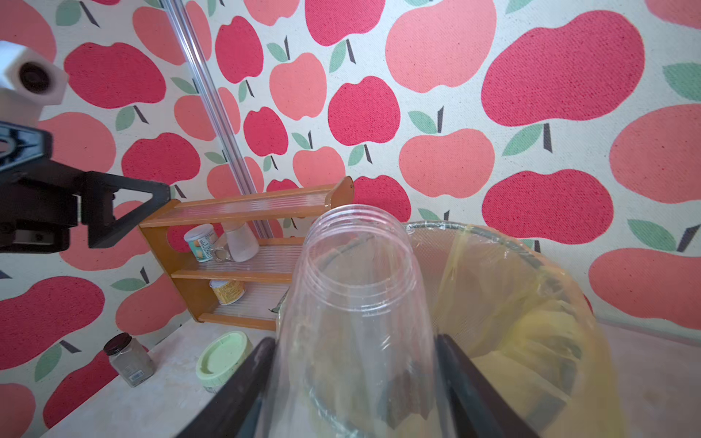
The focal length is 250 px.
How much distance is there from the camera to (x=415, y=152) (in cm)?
53.3

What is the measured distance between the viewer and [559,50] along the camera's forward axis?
36.3 cm

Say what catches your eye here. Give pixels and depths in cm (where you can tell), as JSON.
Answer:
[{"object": "tall clear jar", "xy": [356, 288]}, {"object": "dark brown cap", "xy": [118, 343], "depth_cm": 51.9}]

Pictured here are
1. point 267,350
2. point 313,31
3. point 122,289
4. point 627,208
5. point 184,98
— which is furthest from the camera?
point 184,98

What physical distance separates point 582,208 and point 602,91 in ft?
0.574

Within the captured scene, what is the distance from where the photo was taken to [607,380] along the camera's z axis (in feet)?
0.469

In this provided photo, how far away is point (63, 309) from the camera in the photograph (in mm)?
544

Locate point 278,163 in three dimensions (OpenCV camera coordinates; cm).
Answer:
(-23.1, -14.2, 76.7)

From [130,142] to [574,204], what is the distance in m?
0.994

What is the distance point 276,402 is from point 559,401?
14.7 centimetres

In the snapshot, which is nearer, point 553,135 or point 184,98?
point 553,135

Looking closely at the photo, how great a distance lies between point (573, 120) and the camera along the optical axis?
0.385 m

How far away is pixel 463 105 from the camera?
1.486ft

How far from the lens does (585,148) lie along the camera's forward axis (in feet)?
1.278

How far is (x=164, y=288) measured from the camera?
700mm

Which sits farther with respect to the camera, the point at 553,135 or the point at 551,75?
the point at 553,135

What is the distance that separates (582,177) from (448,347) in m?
0.480

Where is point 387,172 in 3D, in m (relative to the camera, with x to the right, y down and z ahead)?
(0.085, -0.087, 0.585)
